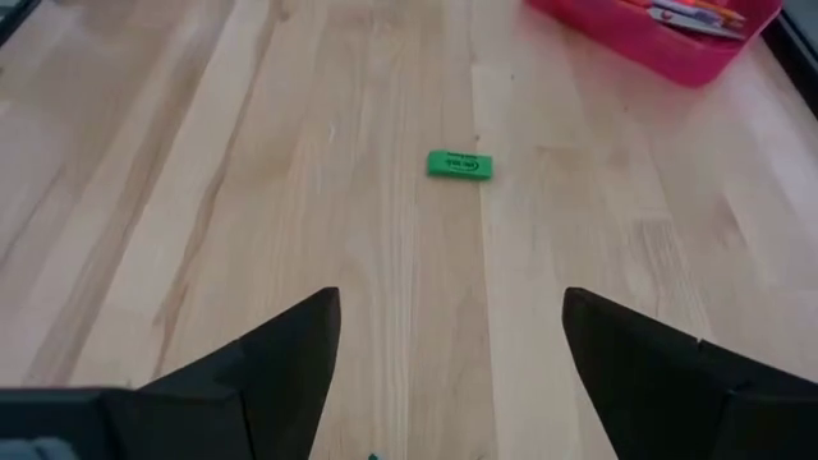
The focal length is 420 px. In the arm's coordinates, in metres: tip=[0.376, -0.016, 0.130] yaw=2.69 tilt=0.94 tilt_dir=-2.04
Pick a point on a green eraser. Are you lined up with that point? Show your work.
Green eraser: at (450, 164)
Going straight down, the gripper lands at: (424, 405)
Gap right in the image: about 0.021 m
Gap up in the image: about 0.165 m
Image right, in the arm's axes = (cos(yaw), sin(yaw)) = (cos(2.69), sin(2.69)) = (-0.900, 0.436)
Image up, in the arm's axes = (-sin(yaw), cos(yaw)) = (-0.436, -0.900)
Move = gap right * image right + gap up * image up = 0.021 * (-0.900, 0.436) + 0.165 * (-0.436, -0.900) = (-0.091, -0.139) m
Goal = tip + move = (0.376, -0.016) + (-0.091, -0.139) = (0.285, -0.155) m
Distance to move = sqrt((-0.091)^2 + (-0.139)^2) = 0.166 m
Lined up (within 0.02 m)? 0.166 >= 0.02, so no
